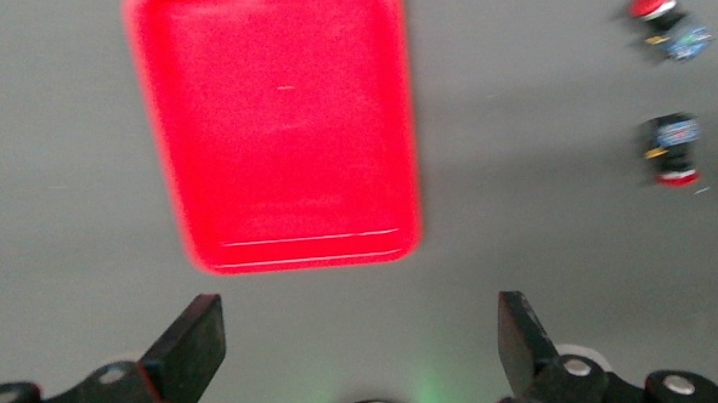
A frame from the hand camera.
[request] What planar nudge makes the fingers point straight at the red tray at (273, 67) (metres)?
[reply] 0.116 meters left and 0.116 meters up
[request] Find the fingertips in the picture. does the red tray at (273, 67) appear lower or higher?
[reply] higher
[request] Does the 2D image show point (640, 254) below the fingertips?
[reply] no
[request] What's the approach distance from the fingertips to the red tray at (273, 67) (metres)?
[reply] approximately 0.346 meters
